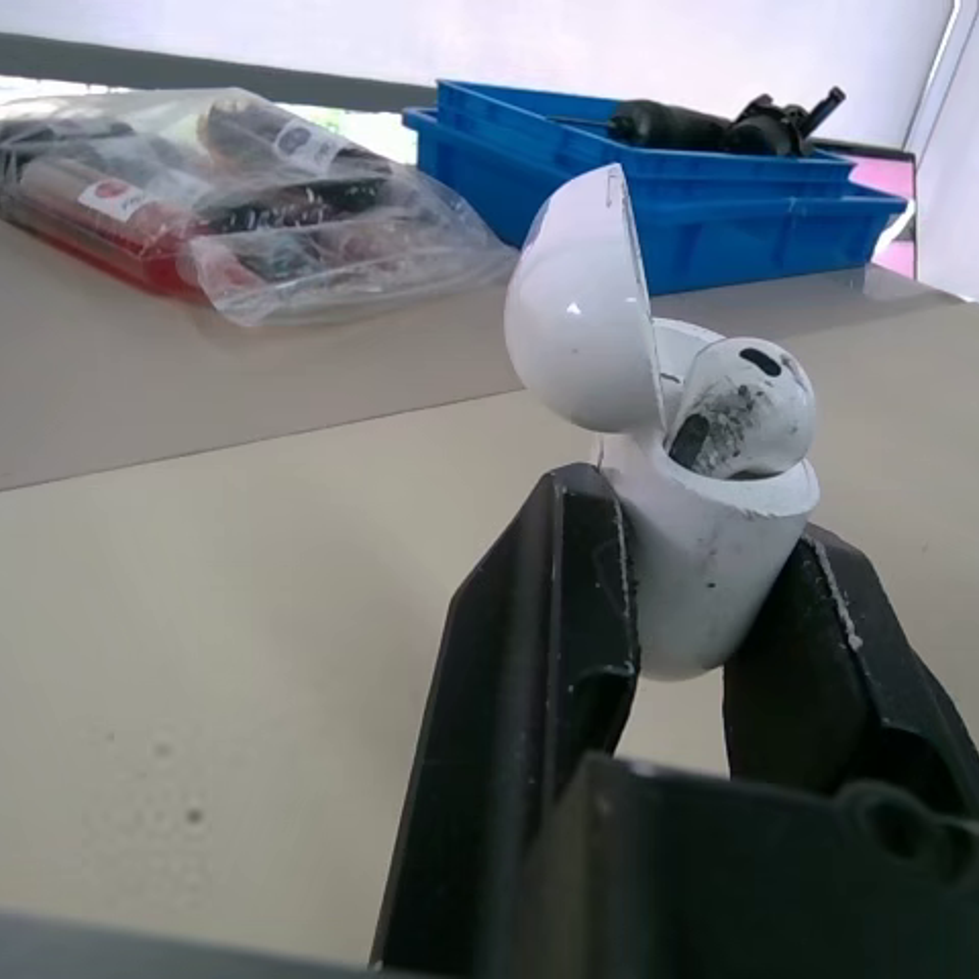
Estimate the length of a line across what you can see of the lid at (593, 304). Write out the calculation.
Actual span ≈ 1.3 cm
Edge pixels: (504, 321), (646, 295)
Apparent span = √((646 − 504)² + (321 − 295)²) = 144 px
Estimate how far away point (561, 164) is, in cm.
47.9
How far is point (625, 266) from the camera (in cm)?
6.7
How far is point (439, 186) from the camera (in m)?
0.431
